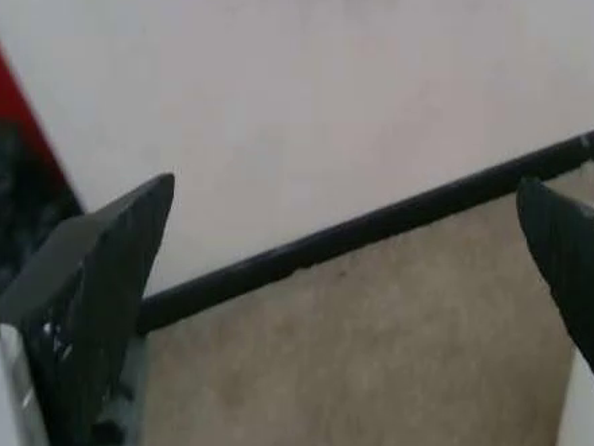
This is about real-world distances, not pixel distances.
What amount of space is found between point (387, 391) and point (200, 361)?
293mm

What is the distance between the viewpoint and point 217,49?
0.529m

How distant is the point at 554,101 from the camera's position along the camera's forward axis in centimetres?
68.0

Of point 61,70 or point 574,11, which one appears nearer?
point 61,70

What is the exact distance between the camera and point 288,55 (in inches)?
21.82

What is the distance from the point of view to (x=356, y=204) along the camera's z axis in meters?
0.714

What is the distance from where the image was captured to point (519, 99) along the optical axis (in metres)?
0.664

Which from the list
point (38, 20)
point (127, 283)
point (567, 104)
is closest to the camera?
point (127, 283)

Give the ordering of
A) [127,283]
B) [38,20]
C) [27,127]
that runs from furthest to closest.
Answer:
[27,127]
[38,20]
[127,283]

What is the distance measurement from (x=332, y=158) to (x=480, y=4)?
25.9cm

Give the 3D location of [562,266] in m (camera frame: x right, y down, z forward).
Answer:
(0.065, 0.008, 0.104)

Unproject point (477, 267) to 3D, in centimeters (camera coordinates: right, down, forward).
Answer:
(29.1, 5.4, 69.3)

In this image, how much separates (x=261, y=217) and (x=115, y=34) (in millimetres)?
293

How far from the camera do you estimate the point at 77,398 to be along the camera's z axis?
8.4cm

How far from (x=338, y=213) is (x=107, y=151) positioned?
355mm

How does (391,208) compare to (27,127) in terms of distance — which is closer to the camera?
(27,127)

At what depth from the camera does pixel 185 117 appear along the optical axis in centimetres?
57.0

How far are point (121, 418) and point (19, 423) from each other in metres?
0.669

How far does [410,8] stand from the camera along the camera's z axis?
55.2cm

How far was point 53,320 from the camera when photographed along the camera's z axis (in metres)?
0.077

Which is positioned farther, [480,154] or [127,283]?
[480,154]

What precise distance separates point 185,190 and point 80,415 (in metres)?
0.562

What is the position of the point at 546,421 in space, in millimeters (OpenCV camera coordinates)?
(317, 189, 550)
